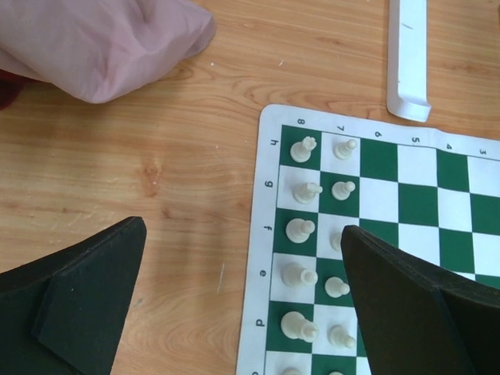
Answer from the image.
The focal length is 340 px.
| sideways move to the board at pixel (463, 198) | 202mm to the right. |
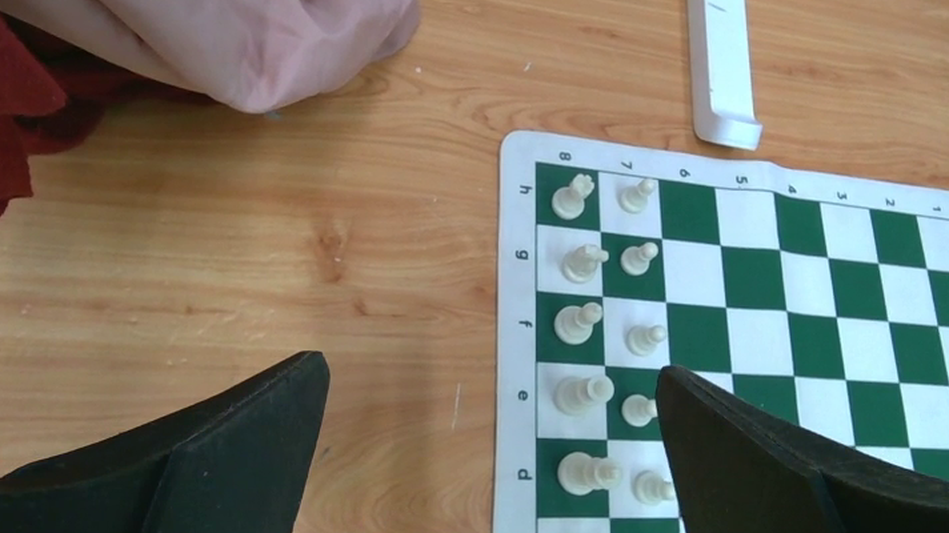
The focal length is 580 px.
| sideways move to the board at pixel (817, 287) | 190mm to the right. |
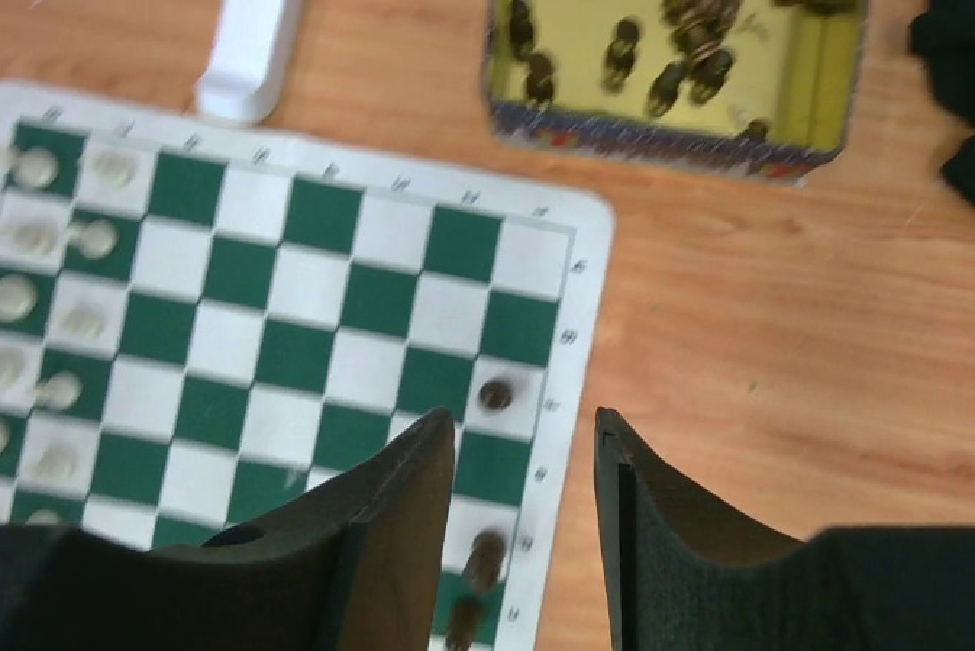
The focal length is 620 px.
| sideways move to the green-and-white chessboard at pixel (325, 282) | 110mm to the left. |
